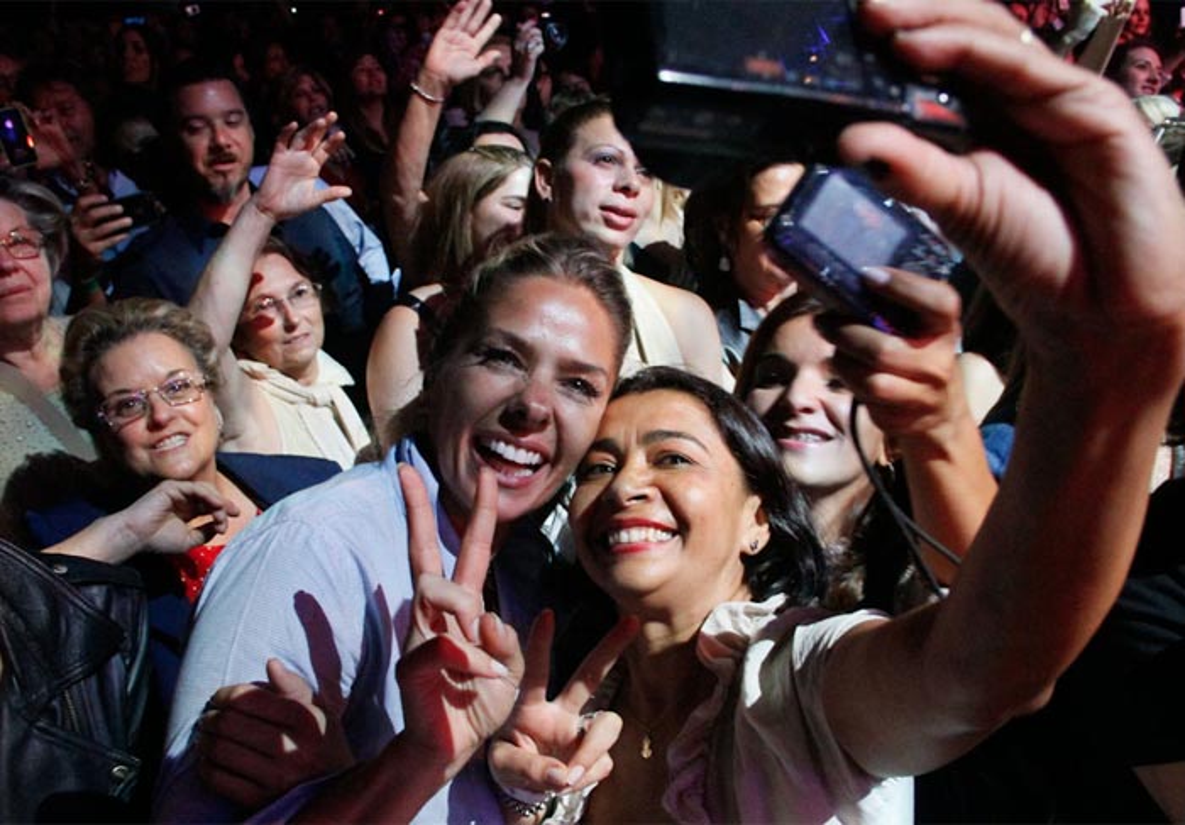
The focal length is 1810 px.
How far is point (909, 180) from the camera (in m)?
1.13
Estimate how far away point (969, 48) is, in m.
1.13
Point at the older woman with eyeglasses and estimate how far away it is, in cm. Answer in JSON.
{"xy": [154, 444], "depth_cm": 214.1}
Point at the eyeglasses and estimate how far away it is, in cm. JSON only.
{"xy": [139, 400], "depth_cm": 214.7}
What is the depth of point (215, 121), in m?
2.89
